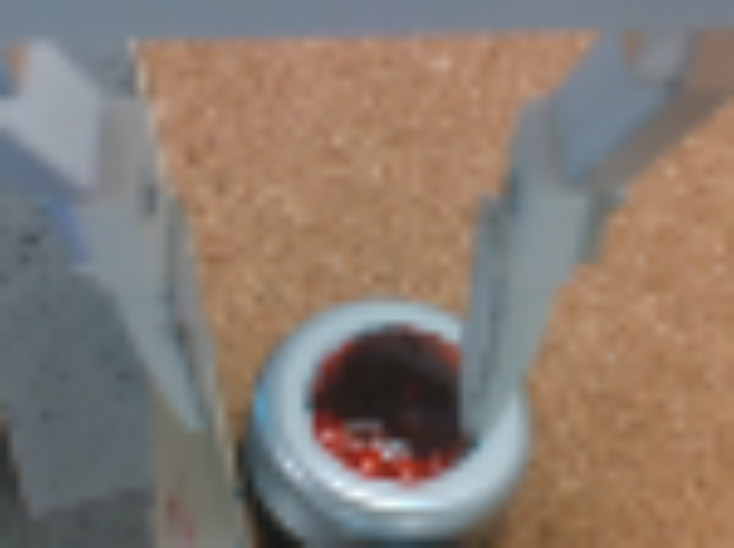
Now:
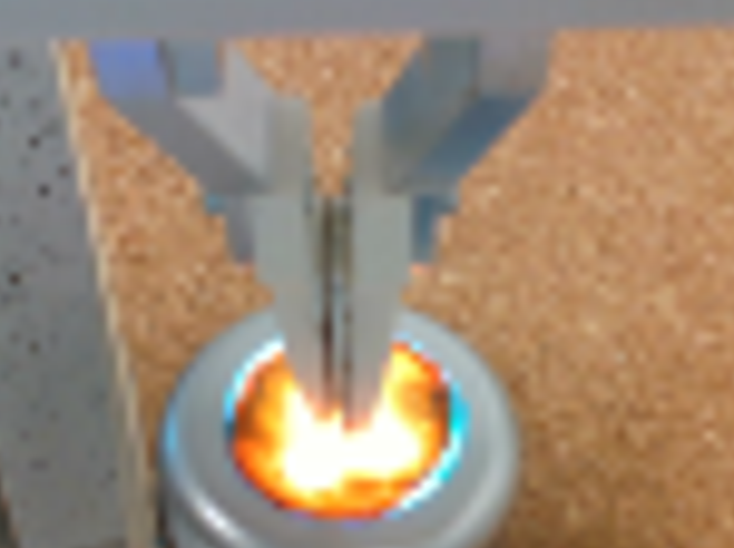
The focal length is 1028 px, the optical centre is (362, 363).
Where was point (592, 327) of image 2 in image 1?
[588, 330]
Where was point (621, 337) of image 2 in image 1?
[612, 338]
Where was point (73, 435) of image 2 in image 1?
[80, 392]
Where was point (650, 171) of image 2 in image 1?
[642, 195]
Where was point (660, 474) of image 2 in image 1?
[636, 452]
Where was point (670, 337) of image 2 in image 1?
[651, 340]
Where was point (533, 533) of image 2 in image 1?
[534, 496]
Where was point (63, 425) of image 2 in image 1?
[71, 382]
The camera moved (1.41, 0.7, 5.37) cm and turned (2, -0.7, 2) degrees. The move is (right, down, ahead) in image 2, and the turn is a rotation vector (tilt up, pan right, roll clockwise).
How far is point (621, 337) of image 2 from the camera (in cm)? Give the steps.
Same point in image 1: (612, 338)
Lens distortion: small
Without the rotation = (612, 338) rotated by (-2, 0.7, -2) degrees = (625, 365)
Parallax in y = 365 - 337 = 28 px
Pixels from centre = 365 - 363 = 2 px
Depth = (focal length · move down - pixels from centre · move ahead) / parallax = (1028 · 0.7 - 2 · 5.37) / 28 = (719.6 - 10.74) / 28 = 708.86 / 28 = 25.3 cm
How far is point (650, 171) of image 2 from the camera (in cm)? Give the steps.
Same point in image 1: (642, 195)
Lens distortion: small
Without the rotation = (642, 195) rotated by (-2, 0.7, -2) degrees = (649, 221)
Parallax in y = 221 - 171 = 50 px
Pixels from centre = 221 - 363 = -142 px
Depth = (focal length · move down - pixels from centre · move ahead) / parallax = (1028 · 0.7 - (-142) · 5.37) / 50 = (719.6 - (-762.54)) / 50 = 1482.14 / 50 = 29.6 cm
